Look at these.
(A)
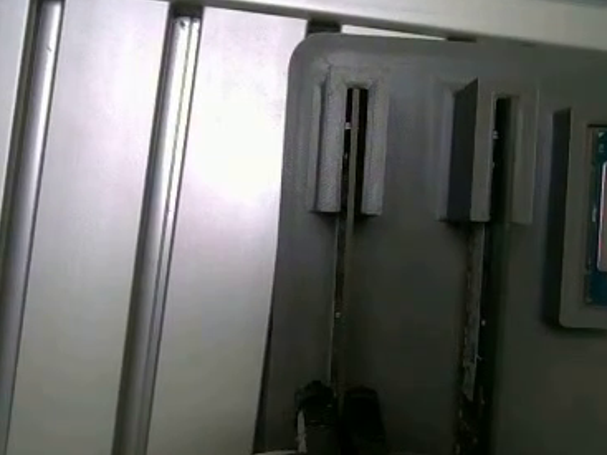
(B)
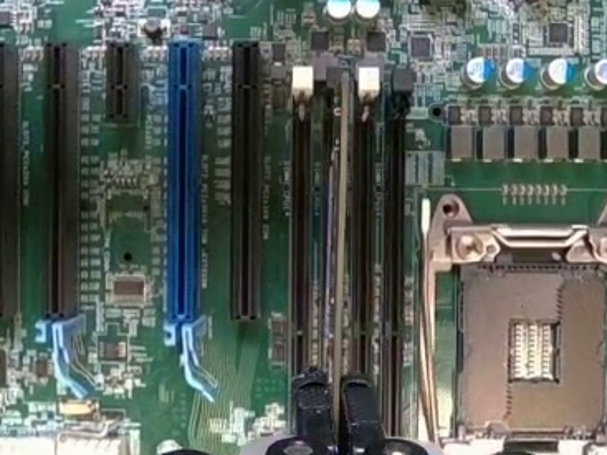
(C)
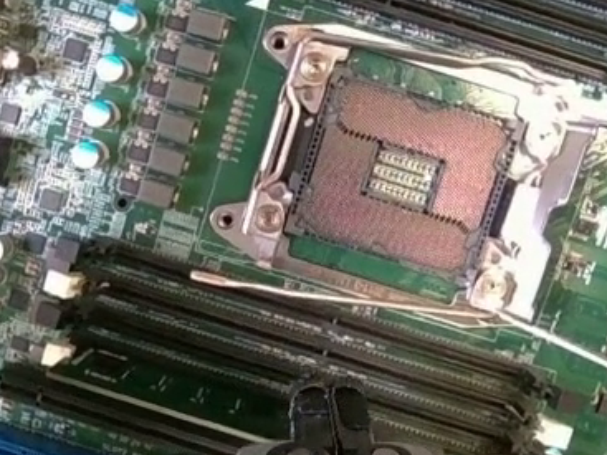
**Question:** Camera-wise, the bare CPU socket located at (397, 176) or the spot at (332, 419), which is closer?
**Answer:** spot at (332, 419)

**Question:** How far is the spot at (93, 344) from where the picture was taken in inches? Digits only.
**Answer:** 7.6

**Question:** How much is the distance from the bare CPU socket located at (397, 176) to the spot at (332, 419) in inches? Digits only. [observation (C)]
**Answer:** 3.4

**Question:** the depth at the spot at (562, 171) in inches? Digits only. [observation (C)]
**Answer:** 7.3

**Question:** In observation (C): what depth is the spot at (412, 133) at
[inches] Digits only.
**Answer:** 7.7

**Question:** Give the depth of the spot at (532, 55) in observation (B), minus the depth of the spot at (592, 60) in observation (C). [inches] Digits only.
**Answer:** 1.1

